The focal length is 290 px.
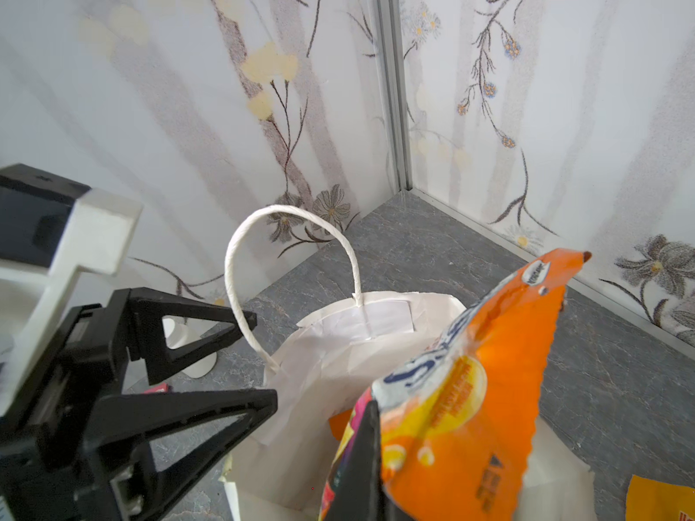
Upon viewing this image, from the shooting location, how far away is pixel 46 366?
15.7 cm

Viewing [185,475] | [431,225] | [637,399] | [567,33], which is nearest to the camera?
[185,475]

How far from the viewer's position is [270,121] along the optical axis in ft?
1.64

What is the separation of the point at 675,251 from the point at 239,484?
53.8 centimetres

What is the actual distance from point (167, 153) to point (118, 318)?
1.091 feet

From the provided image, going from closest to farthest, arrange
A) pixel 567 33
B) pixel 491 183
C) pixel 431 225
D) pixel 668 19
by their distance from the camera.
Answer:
pixel 668 19
pixel 567 33
pixel 491 183
pixel 431 225

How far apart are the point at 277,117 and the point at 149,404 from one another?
45.9cm

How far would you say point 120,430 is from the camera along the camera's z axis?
0.433ft

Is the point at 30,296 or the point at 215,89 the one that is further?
the point at 215,89

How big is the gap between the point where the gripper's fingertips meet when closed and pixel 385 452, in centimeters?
2.7

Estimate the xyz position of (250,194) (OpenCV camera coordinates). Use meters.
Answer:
(-0.168, -0.111, 0.546)

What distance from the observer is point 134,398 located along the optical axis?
0.474 feet

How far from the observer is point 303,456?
0.813ft

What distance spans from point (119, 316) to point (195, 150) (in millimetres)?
340

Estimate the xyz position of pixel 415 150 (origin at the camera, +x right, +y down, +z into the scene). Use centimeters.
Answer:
(15.8, -23.6, 65.4)

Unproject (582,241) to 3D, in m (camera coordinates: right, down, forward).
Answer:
(0.386, -0.030, 0.441)

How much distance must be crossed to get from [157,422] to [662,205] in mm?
535

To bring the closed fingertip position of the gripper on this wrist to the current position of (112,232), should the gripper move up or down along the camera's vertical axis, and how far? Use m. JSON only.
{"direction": "up", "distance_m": 0.059}

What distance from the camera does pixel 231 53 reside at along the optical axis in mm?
424

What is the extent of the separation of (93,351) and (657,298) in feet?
2.06

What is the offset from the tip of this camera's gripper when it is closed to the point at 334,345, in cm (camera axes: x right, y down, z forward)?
(-1.9, 1.8, 15.2)

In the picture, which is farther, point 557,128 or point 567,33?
point 557,128

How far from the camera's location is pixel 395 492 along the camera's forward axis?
62 millimetres

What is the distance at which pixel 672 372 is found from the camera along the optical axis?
34.9 cm

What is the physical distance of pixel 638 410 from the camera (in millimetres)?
338

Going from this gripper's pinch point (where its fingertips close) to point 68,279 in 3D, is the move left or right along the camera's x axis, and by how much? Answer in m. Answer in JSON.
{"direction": "left", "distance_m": 0.128}

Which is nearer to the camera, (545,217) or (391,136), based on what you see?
(545,217)
